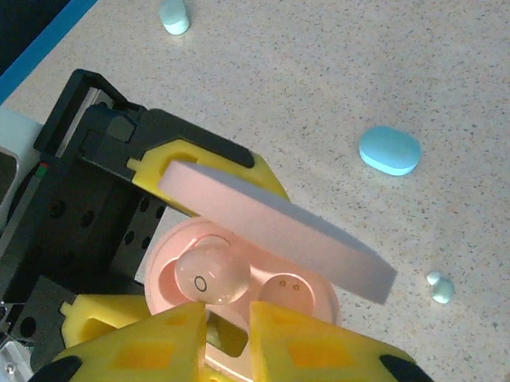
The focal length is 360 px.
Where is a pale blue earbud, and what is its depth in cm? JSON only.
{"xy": [174, 14], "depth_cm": 51.1}
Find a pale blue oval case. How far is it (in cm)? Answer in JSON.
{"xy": [390, 151], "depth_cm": 35.1}
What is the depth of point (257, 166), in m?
0.103
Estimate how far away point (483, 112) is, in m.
0.361
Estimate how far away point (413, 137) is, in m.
0.374
